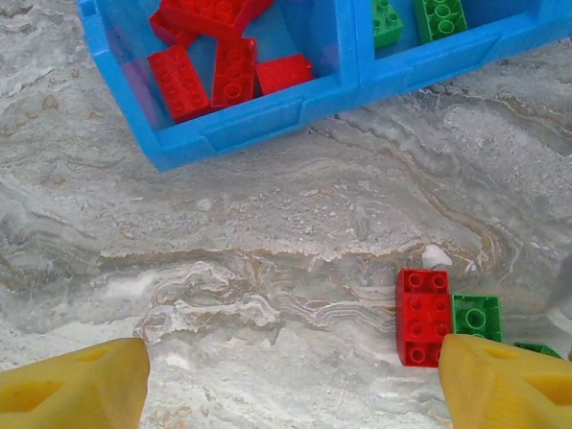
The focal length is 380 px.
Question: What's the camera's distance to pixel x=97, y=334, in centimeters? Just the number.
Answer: 26.8

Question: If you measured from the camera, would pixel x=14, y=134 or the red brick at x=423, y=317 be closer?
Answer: red brick at x=423, y=317

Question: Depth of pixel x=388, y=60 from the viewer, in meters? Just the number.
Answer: 0.262

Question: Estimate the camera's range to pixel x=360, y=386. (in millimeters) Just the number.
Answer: 256

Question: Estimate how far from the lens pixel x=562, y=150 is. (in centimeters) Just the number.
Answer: 30.3

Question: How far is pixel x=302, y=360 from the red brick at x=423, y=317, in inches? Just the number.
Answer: 3.4

